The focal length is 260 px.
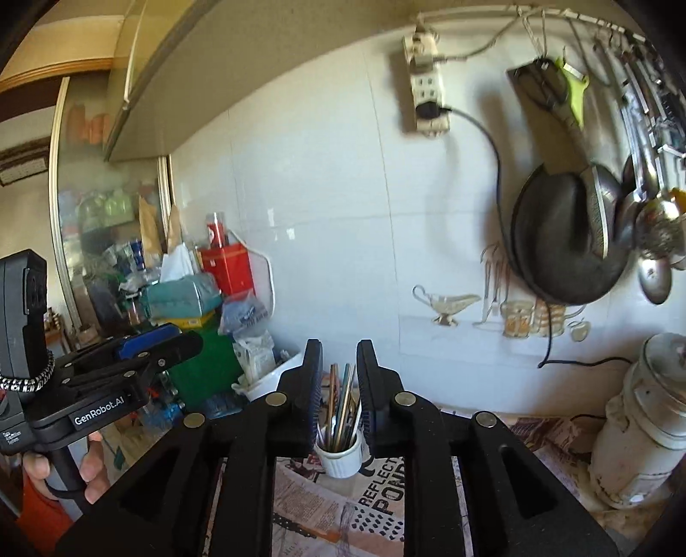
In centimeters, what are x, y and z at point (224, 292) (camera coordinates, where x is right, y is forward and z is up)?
(-31.2, 69.6, -2.6)

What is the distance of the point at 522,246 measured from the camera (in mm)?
319

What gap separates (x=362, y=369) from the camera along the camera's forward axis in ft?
0.32

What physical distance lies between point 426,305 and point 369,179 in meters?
0.27

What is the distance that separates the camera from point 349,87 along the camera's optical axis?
42.8 centimetres

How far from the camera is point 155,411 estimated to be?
1.635 feet

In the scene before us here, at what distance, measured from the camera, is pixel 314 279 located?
0.62m

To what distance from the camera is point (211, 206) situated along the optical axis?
2.537 feet

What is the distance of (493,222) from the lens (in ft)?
1.25

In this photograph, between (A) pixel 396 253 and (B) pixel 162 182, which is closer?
(A) pixel 396 253

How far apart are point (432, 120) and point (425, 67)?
0.321ft

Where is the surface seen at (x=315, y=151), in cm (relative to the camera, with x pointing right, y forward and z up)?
(-4.3, 51.8, 28.3)

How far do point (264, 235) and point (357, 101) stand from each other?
407 millimetres

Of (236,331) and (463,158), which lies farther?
(236,331)

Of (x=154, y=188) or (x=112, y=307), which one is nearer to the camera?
(x=112, y=307)

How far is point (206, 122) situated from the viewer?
2.180 ft

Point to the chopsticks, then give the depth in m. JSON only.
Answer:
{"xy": [343, 405], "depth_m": 0.478}

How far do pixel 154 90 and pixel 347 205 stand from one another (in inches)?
21.01
